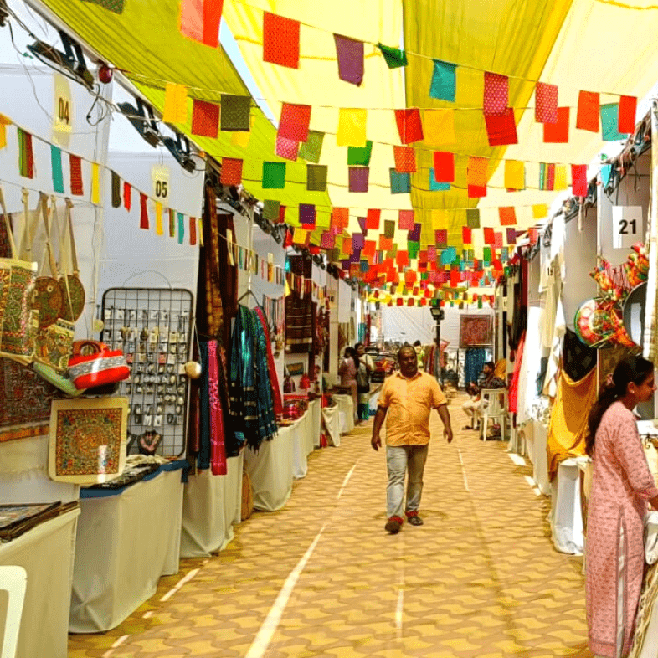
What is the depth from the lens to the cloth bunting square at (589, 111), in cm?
394.7
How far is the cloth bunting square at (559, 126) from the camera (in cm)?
427.7
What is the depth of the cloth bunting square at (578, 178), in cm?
550.8
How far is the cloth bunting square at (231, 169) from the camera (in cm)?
534.4
